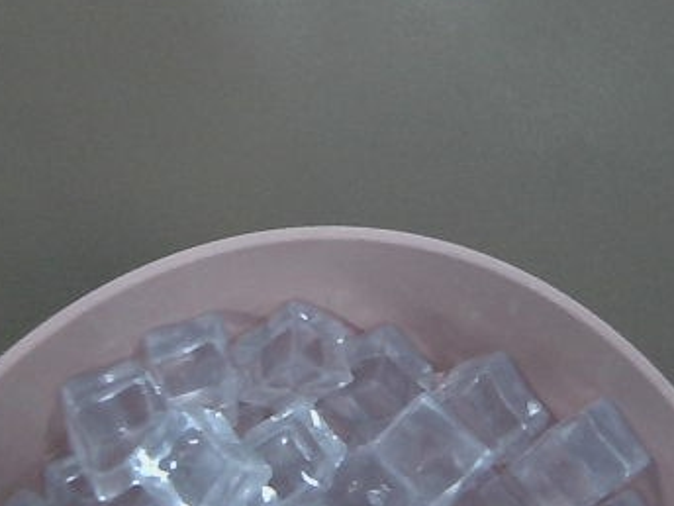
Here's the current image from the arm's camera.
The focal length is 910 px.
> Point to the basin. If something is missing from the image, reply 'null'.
(373, 271)
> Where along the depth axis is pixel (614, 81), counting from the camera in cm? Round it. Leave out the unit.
36
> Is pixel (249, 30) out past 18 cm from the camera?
Yes.
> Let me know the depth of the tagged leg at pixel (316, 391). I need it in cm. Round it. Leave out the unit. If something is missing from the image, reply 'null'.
null
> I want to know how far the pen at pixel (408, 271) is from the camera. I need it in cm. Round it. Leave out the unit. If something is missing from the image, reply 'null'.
null
